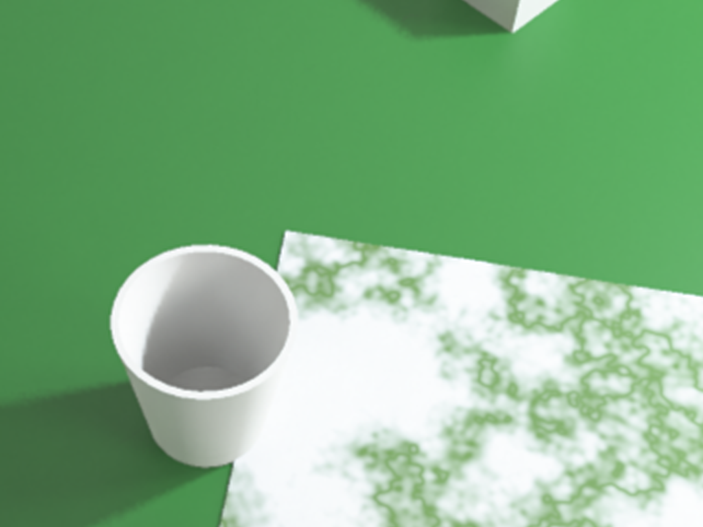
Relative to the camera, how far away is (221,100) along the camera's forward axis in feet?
2.300

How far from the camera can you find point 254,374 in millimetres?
580

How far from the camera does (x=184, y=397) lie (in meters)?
0.499

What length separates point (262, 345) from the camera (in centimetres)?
56.5

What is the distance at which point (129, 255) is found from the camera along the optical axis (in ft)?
2.081
